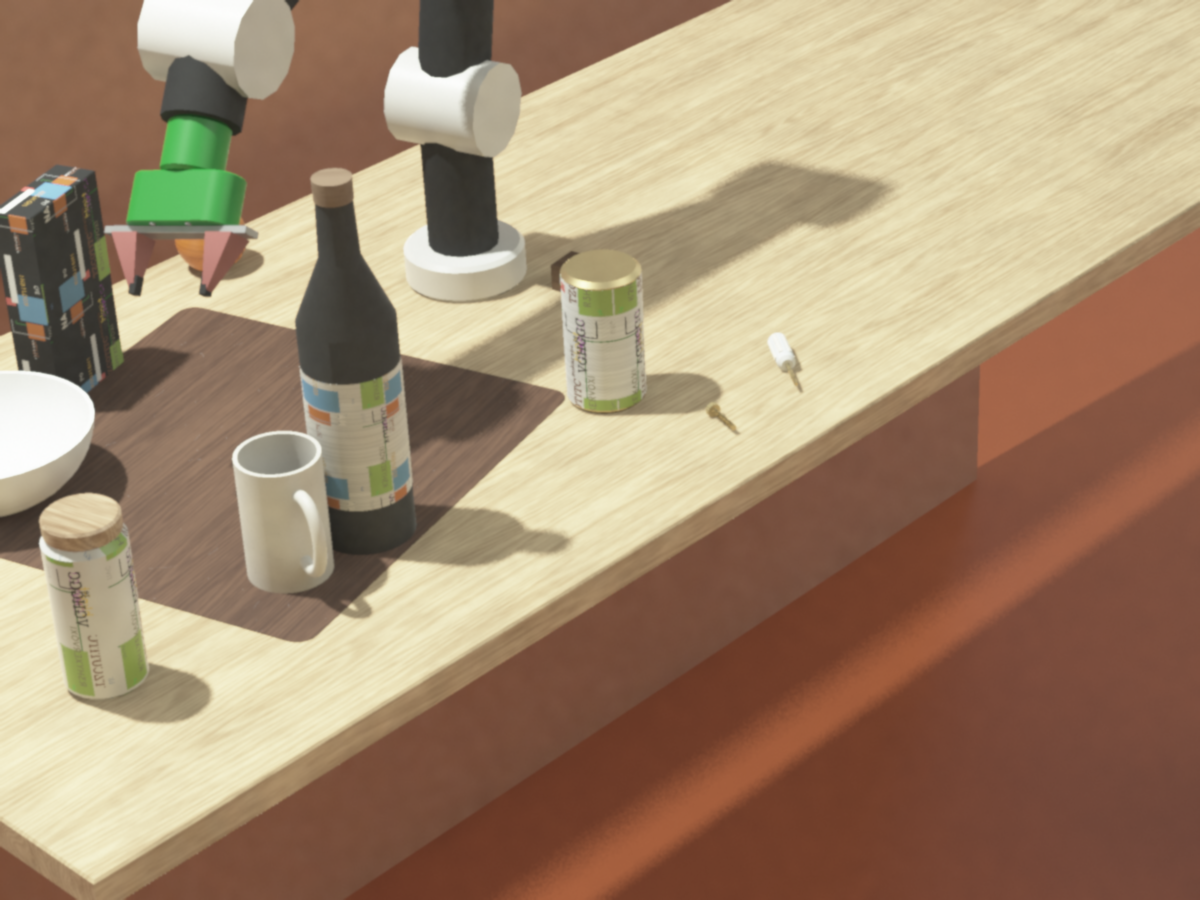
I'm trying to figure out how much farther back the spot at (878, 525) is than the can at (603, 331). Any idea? Around 1.57 m.
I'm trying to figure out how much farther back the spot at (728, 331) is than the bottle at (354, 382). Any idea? Around 0.36 m.
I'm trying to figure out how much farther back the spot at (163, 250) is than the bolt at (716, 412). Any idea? Around 0.44 m.
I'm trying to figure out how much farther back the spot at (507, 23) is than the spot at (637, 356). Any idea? Around 0.68 m.
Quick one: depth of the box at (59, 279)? Around 2.35 m.
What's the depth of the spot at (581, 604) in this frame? Around 2.15 m.
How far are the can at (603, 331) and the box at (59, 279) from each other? Around 0.45 m.
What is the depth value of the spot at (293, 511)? Around 2.11 m.
